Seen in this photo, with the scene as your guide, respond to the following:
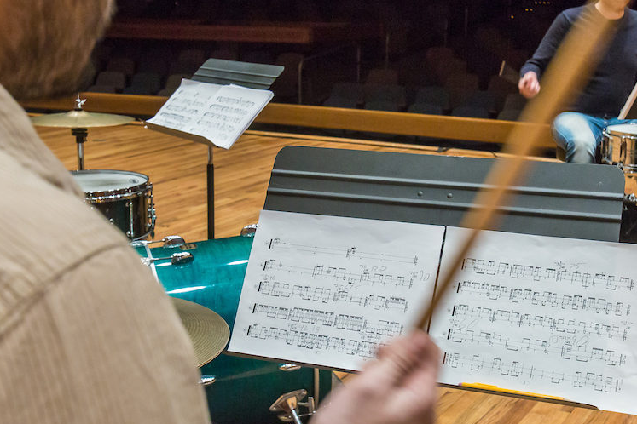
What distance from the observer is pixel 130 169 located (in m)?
5.80

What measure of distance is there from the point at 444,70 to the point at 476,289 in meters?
6.26

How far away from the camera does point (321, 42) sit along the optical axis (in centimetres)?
806

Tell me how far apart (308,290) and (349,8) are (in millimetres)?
7454

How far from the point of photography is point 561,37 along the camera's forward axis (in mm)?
3527

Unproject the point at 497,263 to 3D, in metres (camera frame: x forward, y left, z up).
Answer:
(1.26, -0.29, -0.08)

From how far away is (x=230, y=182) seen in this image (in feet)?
17.6

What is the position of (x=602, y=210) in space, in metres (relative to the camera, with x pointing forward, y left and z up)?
(1.24, -0.45, 0.00)

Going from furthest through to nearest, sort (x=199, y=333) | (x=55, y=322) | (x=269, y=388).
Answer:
(x=269, y=388)
(x=199, y=333)
(x=55, y=322)

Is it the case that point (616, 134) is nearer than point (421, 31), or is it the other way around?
point (616, 134)

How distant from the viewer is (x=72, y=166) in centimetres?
572

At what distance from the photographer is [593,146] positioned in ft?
10.3

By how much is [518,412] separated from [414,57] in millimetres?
5671

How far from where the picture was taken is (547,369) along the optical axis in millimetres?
1205

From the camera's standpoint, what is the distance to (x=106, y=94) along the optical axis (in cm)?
819

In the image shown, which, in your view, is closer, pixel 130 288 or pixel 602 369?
pixel 130 288

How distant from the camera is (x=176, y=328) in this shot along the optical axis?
1.28ft

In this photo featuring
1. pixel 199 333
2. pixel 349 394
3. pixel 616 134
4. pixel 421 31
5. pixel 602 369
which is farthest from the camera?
pixel 421 31

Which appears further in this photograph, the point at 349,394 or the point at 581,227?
the point at 581,227

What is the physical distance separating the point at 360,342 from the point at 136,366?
0.94m

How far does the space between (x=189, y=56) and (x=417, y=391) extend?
8.08m

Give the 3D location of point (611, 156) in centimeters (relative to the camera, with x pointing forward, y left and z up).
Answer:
(293, -111, 21)

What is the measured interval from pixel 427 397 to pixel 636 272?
72cm
